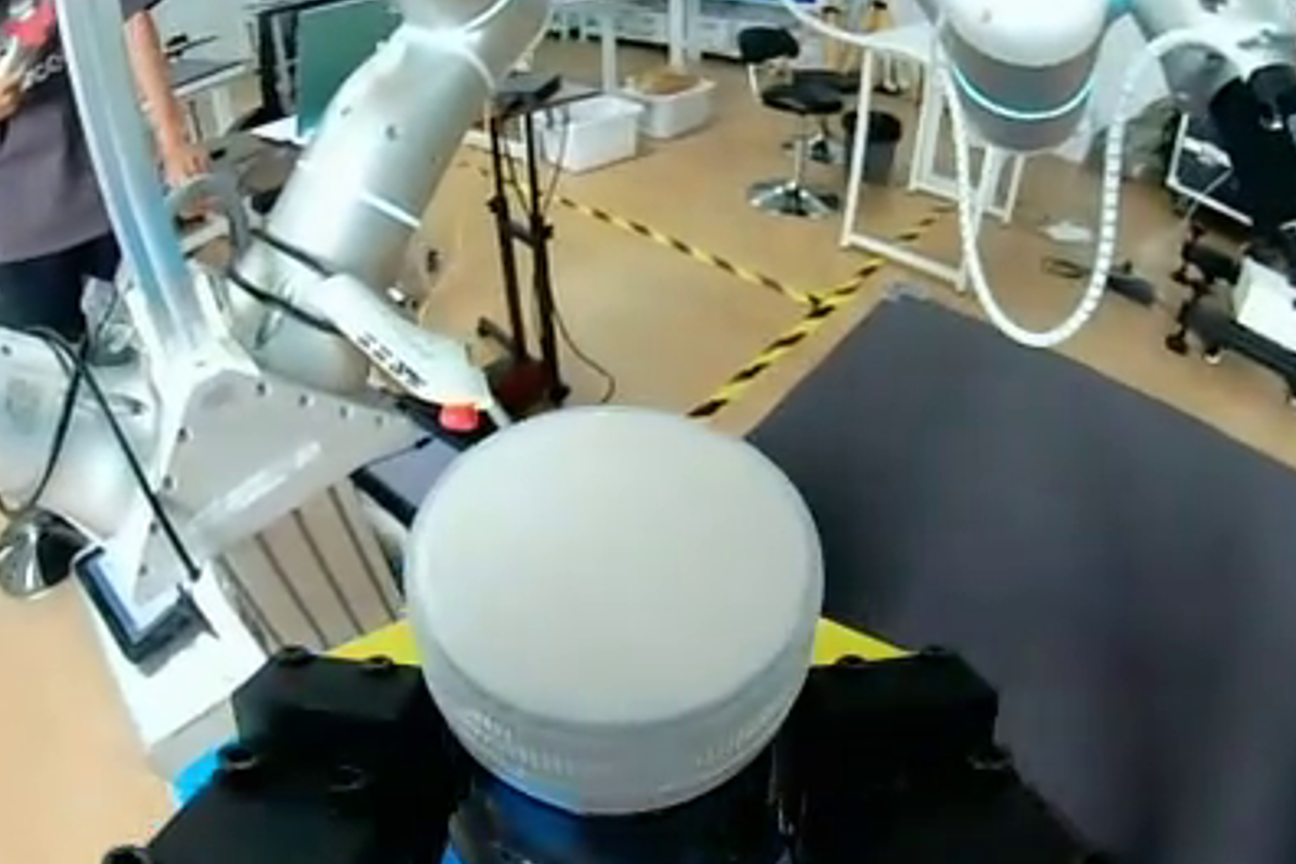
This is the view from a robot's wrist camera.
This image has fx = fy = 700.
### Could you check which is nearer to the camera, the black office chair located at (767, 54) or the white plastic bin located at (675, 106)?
black office chair

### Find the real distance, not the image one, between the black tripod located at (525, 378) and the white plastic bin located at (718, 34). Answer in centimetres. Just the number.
343.7

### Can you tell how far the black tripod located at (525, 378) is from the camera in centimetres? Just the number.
158.0

